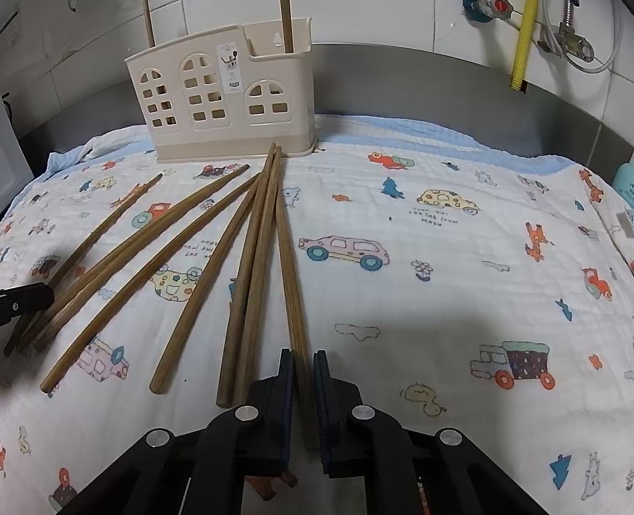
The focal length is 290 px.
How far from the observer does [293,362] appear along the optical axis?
0.115 meters

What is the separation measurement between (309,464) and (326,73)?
1.258ft

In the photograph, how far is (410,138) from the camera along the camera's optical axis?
0.314 m

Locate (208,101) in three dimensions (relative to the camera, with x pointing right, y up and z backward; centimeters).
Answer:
(-10.2, 15.6, -23.6)

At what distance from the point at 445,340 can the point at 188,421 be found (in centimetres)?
13.0

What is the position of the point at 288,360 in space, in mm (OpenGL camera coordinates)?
(-11, -41, -110)

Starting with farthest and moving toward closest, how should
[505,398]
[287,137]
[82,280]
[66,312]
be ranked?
1. [287,137]
2. [82,280]
3. [66,312]
4. [505,398]

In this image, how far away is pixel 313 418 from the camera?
0.343ft

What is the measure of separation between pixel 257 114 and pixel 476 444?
11.65 inches

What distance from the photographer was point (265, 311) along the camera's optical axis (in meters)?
0.146

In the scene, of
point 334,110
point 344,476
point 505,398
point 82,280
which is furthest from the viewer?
point 334,110

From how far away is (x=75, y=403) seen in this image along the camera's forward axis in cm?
10.0

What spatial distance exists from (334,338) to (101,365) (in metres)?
0.133

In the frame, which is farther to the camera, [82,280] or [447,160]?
[447,160]

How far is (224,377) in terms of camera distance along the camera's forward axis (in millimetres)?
117

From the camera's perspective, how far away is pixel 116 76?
31.9 centimetres

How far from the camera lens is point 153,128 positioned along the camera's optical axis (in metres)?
0.268

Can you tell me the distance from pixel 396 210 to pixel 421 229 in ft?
0.084

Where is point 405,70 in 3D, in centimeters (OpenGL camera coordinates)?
(11.2, 23.7, -29.1)

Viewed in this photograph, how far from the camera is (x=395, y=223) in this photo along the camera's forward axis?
19.6 cm

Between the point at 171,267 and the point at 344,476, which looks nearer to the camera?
the point at 344,476

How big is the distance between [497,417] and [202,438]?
0.126m
